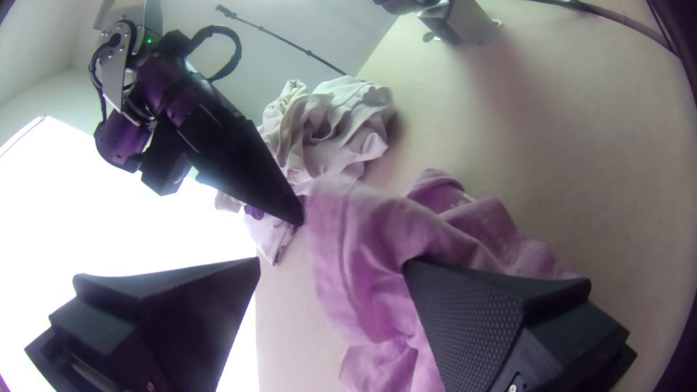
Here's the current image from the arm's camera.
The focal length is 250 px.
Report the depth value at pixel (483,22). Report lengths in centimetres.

20.0 cm

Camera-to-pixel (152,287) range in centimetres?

4.8 cm

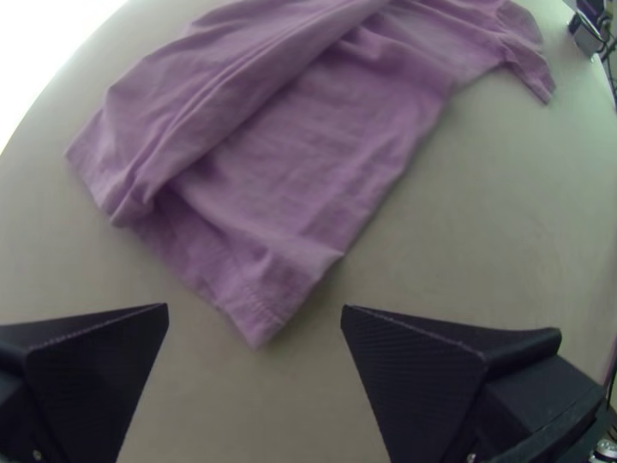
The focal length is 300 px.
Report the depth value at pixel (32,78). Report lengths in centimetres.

24.3 cm

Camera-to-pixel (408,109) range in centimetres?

21.5 cm

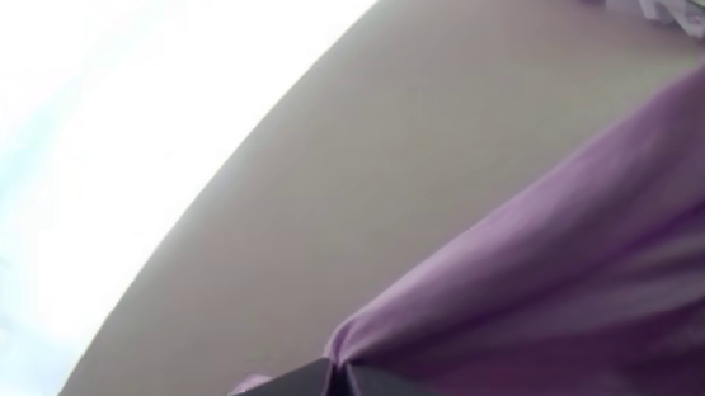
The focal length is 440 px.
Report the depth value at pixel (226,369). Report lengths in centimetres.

34.3 cm

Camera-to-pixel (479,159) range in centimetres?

39.3 cm

